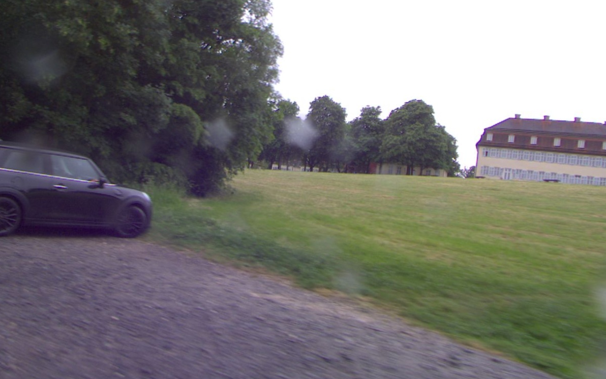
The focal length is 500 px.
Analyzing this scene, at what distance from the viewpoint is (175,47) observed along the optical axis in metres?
16.2

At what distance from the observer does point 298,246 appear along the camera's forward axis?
10007 millimetres

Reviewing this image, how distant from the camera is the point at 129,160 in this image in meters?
16.7

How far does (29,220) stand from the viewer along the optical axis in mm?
7565

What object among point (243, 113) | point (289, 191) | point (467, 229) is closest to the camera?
point (467, 229)

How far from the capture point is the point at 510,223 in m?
19.3

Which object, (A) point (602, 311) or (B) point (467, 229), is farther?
(B) point (467, 229)

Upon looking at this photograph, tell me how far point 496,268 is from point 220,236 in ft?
18.2

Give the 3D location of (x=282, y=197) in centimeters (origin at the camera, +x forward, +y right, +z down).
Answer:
(2442, -103, 35)

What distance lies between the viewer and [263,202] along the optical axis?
783 inches

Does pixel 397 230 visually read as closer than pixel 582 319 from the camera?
No

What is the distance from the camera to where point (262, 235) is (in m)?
10.5

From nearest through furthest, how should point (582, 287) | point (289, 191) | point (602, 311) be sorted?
point (602, 311) → point (582, 287) → point (289, 191)

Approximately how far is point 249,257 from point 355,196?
18.6 m

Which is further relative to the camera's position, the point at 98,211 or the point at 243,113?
the point at 243,113

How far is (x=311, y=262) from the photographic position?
859 centimetres

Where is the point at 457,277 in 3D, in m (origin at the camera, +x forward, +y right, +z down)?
(9.07, 2.65, 1.44)

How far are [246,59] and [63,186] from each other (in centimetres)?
1227

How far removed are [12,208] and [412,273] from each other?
6.54 m

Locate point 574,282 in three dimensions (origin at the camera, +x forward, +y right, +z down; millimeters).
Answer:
(10081, 5057, 1655)

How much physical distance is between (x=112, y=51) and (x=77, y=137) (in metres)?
2.65

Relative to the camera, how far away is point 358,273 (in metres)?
8.20

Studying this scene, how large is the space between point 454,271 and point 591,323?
2.53m
